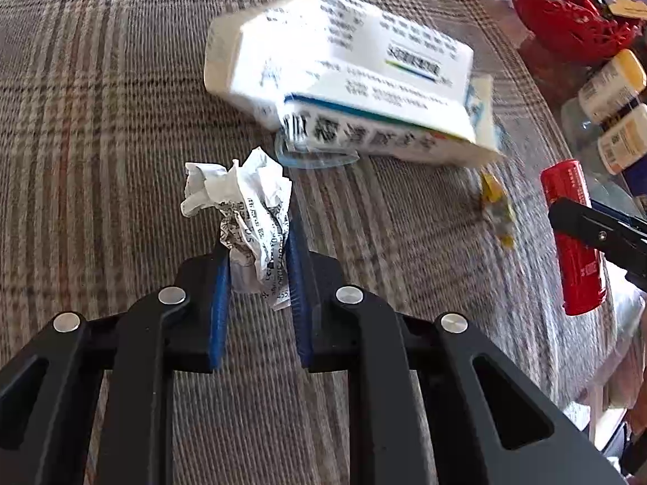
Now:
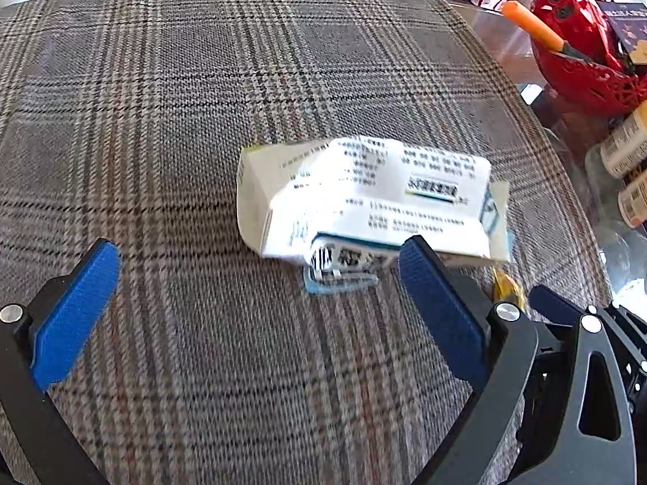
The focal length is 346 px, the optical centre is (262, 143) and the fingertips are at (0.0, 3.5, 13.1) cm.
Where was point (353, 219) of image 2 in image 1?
[330, 83]
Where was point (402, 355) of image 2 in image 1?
[388, 253]
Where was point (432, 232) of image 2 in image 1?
[415, 107]
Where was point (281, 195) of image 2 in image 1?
[252, 24]
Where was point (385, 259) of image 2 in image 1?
[365, 132]
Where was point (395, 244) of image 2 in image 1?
[376, 112]
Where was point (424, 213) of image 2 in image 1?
[406, 87]
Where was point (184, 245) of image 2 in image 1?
[145, 118]
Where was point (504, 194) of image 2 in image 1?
[487, 91]
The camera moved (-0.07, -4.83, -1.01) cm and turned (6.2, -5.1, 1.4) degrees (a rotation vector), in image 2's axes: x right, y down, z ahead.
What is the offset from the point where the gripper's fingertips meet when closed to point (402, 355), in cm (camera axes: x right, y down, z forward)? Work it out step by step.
Match in image 1: (388, 253)
Lens distortion: too large to triangulate
Depth ≈ 15.1 cm
Right of the camera ≈ 7.6 cm
Down from the camera ≈ 11.6 cm
Offset = (right, down, depth) − fingertips = (7.6, 11.6, 15.1) − (0.0, 3.5, 13.1) = (7.6, 8.1, 2.0) cm
Between the fingers? no
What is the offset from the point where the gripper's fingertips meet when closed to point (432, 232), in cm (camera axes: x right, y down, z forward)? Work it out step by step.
Match in image 1: (415, 107)
Lens distortion: too large to triangulate
Depth ≈ 15.4 cm
Right of the camera ≈ 8.5 cm
Down from the camera ≈ 4.5 cm
Offset = (right, down, depth) − fingertips = (8.5, 4.5, 15.4) − (0.0, 3.5, 13.1) = (8.5, 1.0, 2.3) cm
Between the fingers? no
